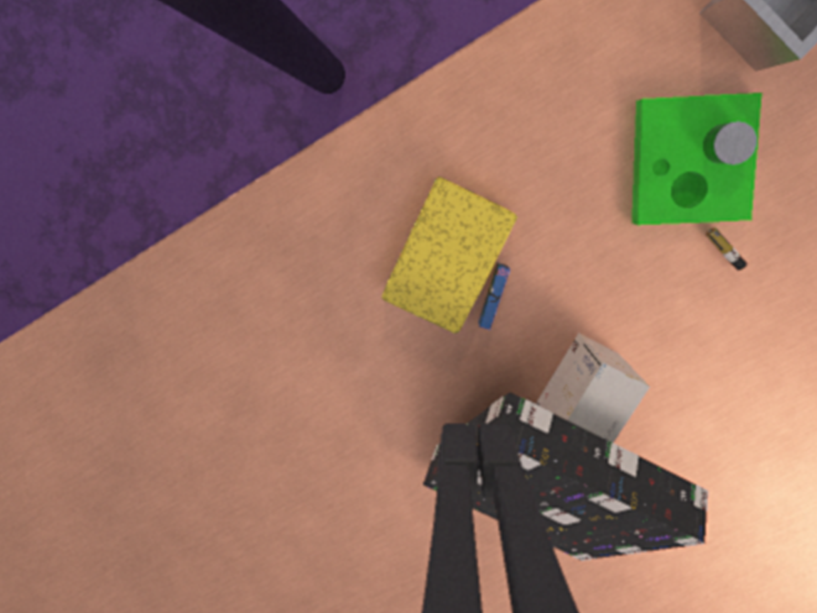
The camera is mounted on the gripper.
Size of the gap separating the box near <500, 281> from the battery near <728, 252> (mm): 172
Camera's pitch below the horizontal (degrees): 75
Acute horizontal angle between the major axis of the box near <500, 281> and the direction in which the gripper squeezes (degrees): 74
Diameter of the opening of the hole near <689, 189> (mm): 31
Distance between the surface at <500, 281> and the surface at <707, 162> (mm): 196
